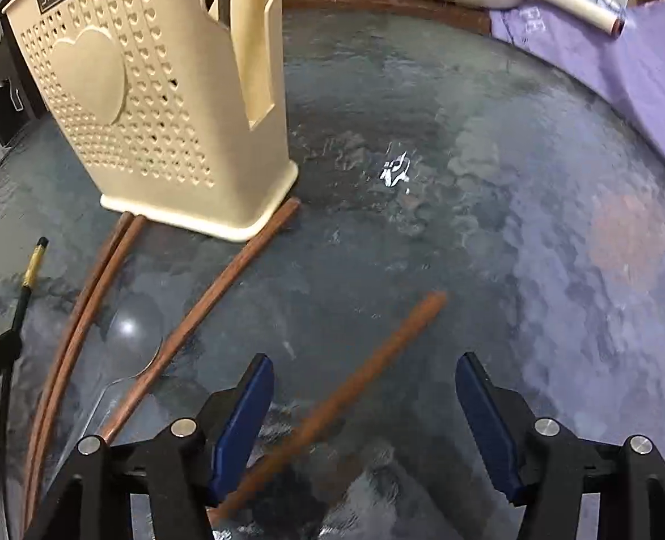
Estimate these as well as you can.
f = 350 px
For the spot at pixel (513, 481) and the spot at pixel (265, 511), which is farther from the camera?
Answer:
The spot at pixel (265, 511).
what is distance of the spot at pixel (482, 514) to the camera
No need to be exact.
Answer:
99 millimetres.
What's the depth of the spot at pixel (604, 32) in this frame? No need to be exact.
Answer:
321 millimetres.
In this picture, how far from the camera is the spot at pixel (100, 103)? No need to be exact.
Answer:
118 millimetres.
